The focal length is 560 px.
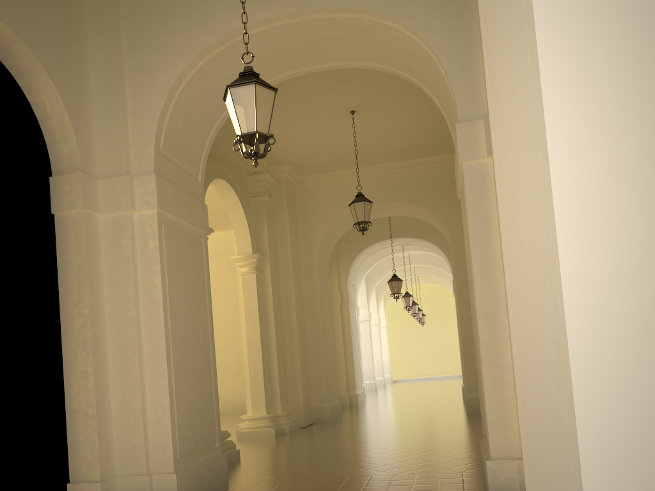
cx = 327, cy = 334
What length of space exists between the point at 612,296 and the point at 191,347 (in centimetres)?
638

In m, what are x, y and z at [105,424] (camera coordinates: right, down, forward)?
(-2.59, 1.05, 6.54)

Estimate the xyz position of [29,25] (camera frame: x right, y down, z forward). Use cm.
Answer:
(-313, -325, 589)

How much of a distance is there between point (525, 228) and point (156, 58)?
628 centimetres

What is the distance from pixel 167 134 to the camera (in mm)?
7041

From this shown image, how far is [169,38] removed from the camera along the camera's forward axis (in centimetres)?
678

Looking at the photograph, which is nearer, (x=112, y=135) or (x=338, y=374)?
(x=112, y=135)

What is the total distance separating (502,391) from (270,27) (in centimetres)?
503

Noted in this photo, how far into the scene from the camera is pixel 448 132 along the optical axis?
12.8 metres

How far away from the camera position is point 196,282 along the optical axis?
7.66 m

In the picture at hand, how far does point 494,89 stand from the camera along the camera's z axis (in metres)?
2.57

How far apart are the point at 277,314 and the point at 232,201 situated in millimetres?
2890

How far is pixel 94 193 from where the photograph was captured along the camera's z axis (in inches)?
263

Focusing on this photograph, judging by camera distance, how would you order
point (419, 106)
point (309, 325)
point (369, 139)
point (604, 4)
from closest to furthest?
1. point (604, 4)
2. point (419, 106)
3. point (369, 139)
4. point (309, 325)

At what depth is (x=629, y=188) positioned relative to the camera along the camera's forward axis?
147cm

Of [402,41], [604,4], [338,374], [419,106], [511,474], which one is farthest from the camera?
[338,374]

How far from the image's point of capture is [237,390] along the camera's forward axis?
796 inches

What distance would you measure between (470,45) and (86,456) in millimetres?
6221

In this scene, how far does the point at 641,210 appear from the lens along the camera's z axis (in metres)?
1.46

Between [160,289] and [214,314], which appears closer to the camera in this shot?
[160,289]

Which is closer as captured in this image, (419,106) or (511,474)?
(511,474)

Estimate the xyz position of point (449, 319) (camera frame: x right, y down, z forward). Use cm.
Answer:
(878, -112, 4038)

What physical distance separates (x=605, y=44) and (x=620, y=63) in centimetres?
7
